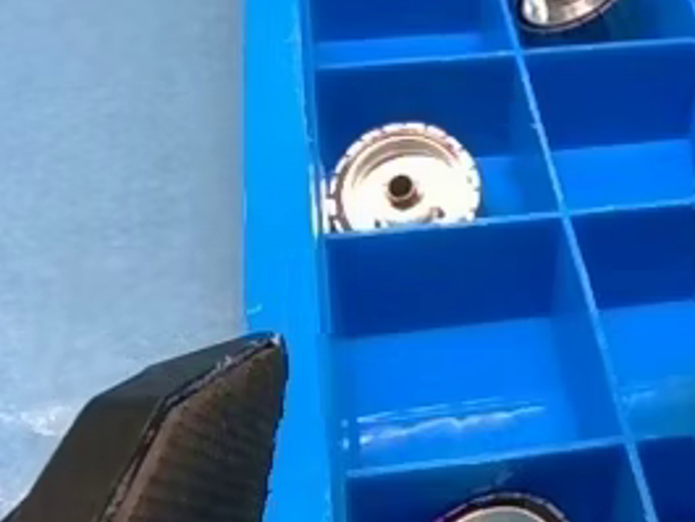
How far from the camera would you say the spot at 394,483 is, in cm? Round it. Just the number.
19

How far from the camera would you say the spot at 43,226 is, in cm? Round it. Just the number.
28

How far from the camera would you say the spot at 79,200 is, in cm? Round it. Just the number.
29

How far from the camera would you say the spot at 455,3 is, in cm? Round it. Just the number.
31

